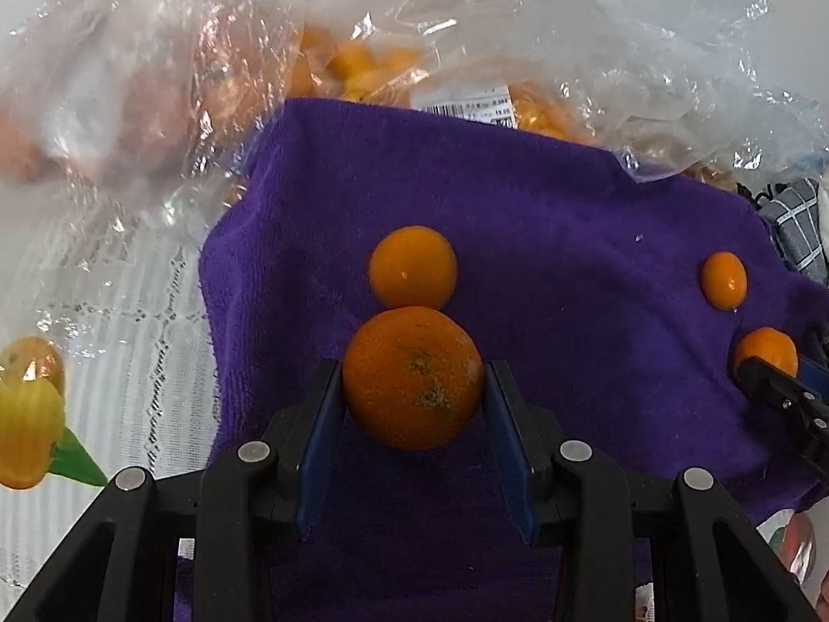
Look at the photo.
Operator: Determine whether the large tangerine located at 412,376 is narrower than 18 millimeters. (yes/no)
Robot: no
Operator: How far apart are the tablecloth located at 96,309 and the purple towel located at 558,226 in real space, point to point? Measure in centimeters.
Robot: 22.8 centimeters
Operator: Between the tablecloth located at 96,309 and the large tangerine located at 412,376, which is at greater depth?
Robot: the tablecloth
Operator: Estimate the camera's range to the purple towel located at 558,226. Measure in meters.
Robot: 0.220 meters
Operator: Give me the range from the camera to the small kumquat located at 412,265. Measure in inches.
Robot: 5.9 inches
